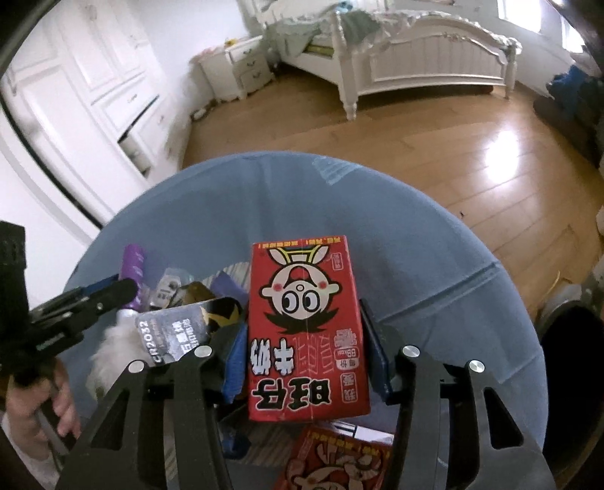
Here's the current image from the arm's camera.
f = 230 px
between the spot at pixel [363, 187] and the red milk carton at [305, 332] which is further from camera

the spot at pixel [363, 187]

